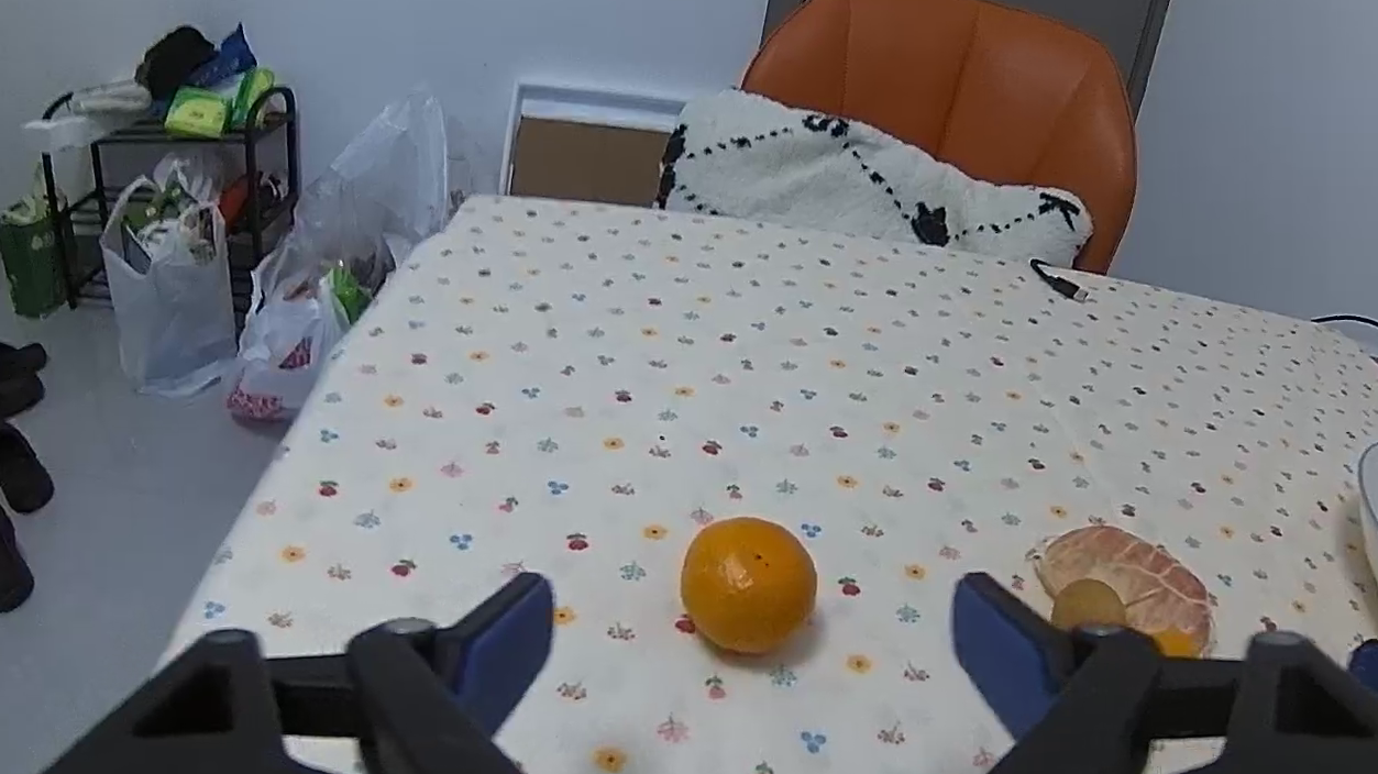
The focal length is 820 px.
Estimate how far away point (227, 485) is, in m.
1.197
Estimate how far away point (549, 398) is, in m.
0.315
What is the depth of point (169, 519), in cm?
109.9
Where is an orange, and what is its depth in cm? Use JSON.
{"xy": [748, 587], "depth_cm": 21.3}
